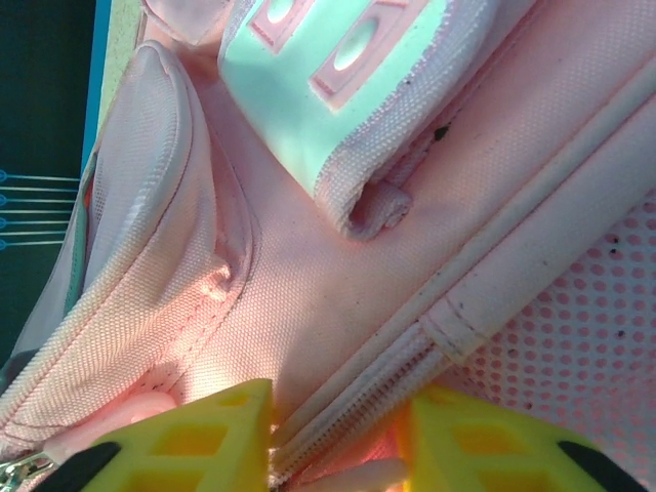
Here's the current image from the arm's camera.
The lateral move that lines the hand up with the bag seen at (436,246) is 1.9 cm right.
